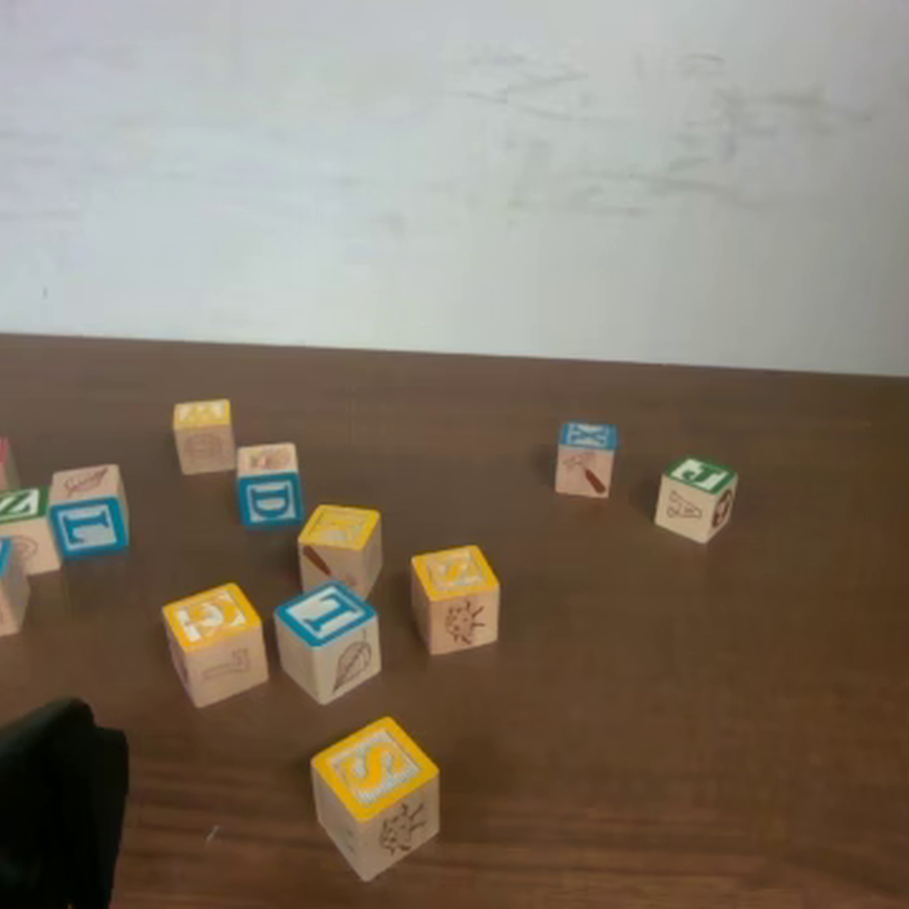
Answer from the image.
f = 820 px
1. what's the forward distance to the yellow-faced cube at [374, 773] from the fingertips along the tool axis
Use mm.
The yellow-faced cube at [374, 773]: 120 mm.
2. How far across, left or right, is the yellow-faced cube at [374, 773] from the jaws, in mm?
That's 40 mm to the left.
